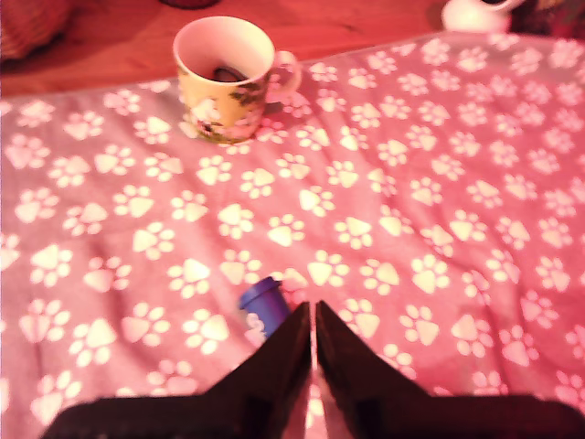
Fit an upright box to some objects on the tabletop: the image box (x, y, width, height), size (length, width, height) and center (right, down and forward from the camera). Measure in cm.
floral mug: [173, 16, 129, 128], [10.0, 8.2, 7.7], [-5.1, -11.7, 37.6] cm

